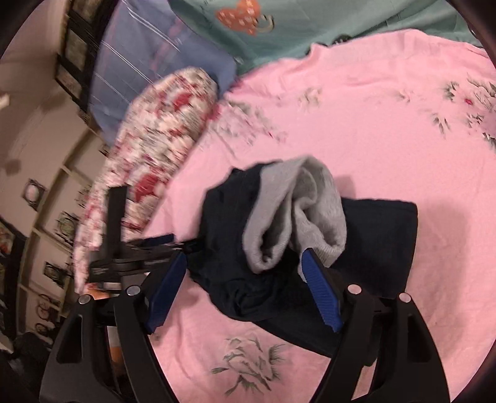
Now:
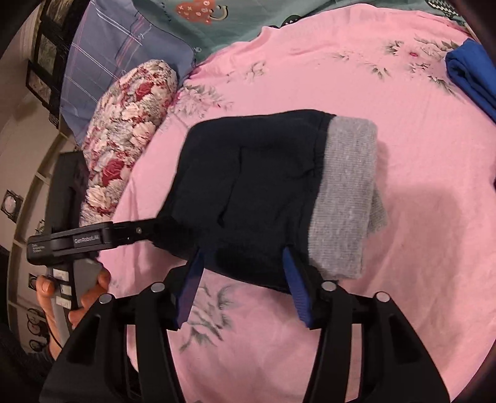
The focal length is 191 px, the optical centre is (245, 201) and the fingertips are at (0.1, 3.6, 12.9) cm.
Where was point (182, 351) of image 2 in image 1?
[228, 394]
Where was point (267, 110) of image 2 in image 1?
[326, 152]
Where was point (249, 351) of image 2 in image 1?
[295, 400]
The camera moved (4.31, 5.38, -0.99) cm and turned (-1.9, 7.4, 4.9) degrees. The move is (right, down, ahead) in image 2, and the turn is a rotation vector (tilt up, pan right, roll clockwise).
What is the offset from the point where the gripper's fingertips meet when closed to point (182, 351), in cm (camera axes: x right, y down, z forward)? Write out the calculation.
Same point in image 1: (228, 394)
Lens distortion: too large to triangulate
Depth ≈ 13.8 cm
Right of the camera ≈ -6.3 cm
Down from the camera ≈ 14.9 cm
Offset = (right, down, depth) - fingertips = (-6.3, 14.9, 13.8) - (0.1, 3.6, 12.9) = (-6.4, 11.3, 0.9) cm
Would closing now pinch that exact spot? no
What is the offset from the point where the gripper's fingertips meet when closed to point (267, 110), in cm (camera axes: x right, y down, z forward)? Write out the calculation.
Same point in image 1: (326, 152)
Lens distortion: too large to triangulate
Depth ≈ 26.0 cm
Right of the camera ≈ 3.1 cm
Down from the camera ≈ -13.6 cm
Offset = (right, down, depth) - fingertips = (3.1, -13.6, 26.0) - (0.1, 3.6, 12.9) = (3.0, -17.2, 13.1) cm
Would closing now pinch that exact spot? no
